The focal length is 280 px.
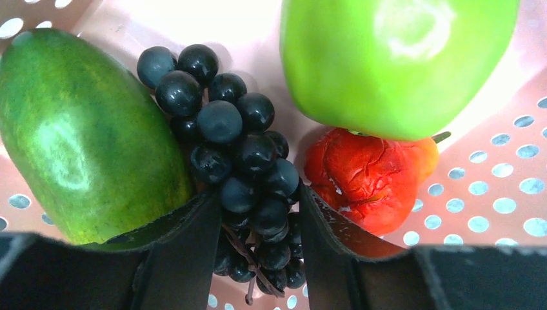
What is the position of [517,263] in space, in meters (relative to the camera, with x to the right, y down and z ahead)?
(0.029, 0.012, 0.032)

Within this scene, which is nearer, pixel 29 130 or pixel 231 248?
pixel 29 130

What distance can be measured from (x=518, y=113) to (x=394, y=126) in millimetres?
106

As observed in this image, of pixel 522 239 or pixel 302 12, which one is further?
pixel 522 239

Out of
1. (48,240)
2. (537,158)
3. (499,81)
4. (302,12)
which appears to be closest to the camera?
(48,240)

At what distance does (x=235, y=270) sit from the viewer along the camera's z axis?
0.453 ft

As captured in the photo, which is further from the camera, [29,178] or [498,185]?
[498,185]

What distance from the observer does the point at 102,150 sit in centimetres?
9.0

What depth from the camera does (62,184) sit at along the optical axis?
0.296 ft

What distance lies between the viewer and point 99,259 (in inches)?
1.73

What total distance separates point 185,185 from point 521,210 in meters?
0.150

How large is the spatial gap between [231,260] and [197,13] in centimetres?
11.8

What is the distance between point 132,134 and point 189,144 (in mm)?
26

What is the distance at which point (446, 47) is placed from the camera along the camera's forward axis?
0.076 meters

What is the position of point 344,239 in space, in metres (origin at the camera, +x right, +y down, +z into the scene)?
(0.020, 0.023, 0.076)

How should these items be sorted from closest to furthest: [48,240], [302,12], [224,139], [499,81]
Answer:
[48,240] → [302,12] → [224,139] → [499,81]

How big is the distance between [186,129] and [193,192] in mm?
26

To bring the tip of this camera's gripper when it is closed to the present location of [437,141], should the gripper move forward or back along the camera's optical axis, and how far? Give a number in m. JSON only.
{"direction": "forward", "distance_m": 0.021}

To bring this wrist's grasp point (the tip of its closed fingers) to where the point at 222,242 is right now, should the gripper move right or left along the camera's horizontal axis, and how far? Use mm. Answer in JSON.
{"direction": "left", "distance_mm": 18}

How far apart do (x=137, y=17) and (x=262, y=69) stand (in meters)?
0.061

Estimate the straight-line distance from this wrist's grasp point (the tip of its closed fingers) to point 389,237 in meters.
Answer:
0.084

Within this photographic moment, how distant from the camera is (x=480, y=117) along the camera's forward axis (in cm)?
16.1

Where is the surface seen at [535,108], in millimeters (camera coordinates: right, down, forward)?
(135, -25, 141)

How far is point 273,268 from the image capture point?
0.448 ft

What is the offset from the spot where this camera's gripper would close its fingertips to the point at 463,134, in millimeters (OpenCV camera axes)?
(120, -31, 16)

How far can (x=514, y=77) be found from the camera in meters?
0.154

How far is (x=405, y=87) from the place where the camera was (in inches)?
3.24
